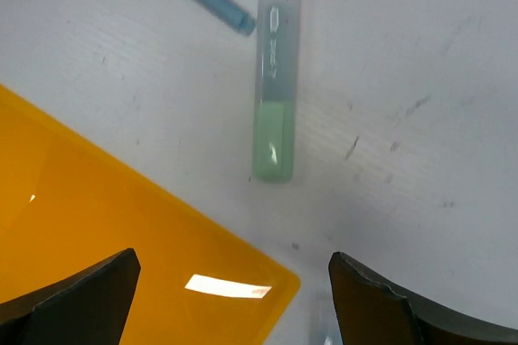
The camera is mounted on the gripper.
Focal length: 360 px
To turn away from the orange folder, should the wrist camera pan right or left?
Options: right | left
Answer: right
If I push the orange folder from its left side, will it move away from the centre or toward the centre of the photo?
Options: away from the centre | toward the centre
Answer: toward the centre
